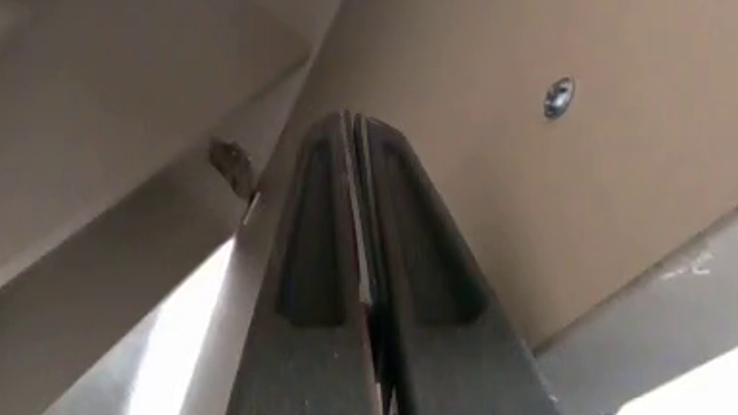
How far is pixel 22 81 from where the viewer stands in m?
0.347

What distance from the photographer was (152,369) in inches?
26.33

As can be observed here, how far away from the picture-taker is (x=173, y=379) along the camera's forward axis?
26.74 inches

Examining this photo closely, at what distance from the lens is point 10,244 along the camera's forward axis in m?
0.294

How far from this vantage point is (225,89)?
1.352 ft

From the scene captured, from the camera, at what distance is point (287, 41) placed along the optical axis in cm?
46.3
